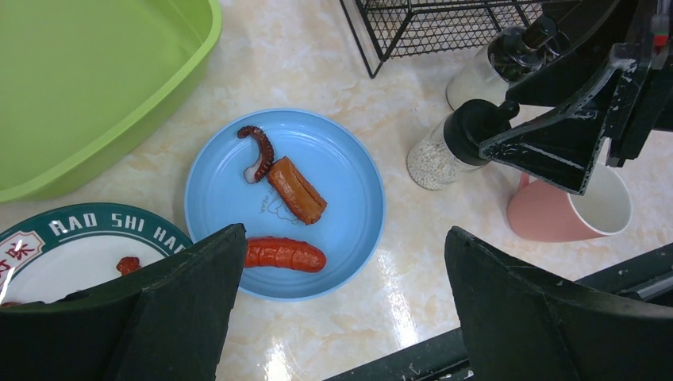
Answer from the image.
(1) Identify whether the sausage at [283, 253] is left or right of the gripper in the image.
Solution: Measured against the claw, the sausage at [283, 253] lies left.
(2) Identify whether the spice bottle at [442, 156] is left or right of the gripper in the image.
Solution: Measured against the claw, the spice bottle at [442, 156] lies right.
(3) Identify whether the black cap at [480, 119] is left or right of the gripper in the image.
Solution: Measured against the claw, the black cap at [480, 119] lies right.
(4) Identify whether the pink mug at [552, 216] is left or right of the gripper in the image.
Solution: Measured against the claw, the pink mug at [552, 216] lies right.
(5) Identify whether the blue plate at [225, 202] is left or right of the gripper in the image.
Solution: Measured against the claw, the blue plate at [225, 202] lies left.
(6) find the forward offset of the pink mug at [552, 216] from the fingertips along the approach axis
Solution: The forward offset of the pink mug at [552, 216] from the gripper's fingertips along the approach axis is 5.1 in.
